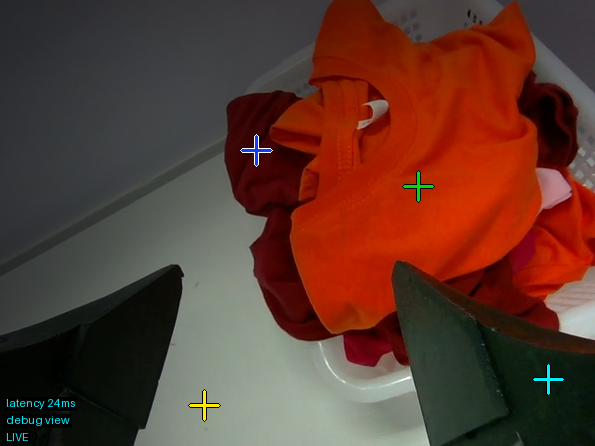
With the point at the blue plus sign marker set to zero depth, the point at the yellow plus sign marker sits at 64 mm.
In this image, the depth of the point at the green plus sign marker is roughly 224 mm.
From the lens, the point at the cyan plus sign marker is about 57 mm away.
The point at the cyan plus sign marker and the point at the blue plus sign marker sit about 305 mm from each other.
